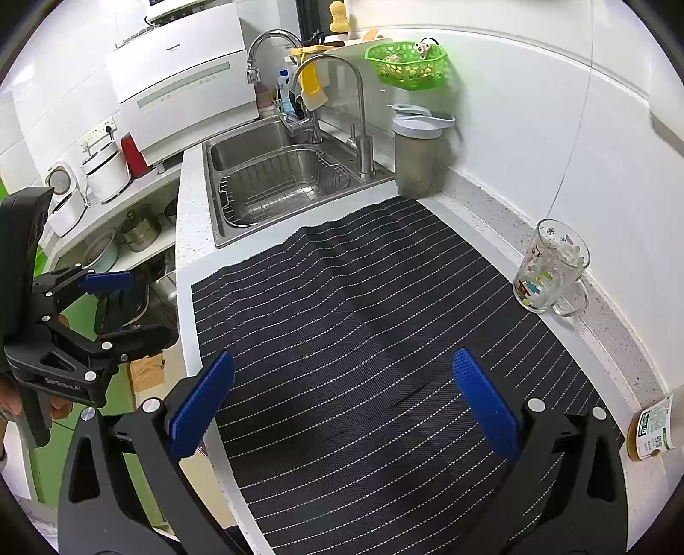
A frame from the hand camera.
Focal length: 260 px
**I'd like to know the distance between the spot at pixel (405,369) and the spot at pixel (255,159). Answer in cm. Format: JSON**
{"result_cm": 69.5}

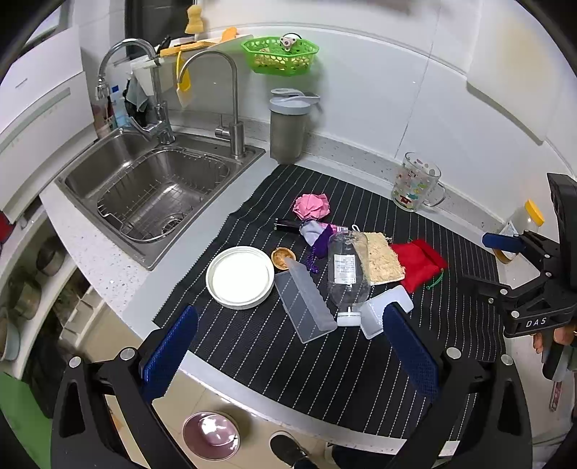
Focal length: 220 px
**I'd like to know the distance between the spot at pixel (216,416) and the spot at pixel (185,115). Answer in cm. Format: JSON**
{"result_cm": 113.9}

